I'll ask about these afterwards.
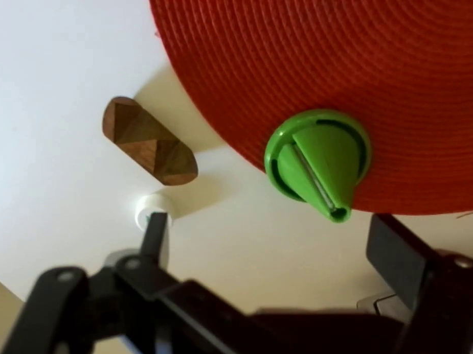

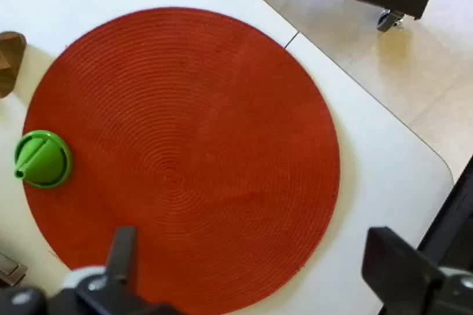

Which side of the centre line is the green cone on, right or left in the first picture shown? Right
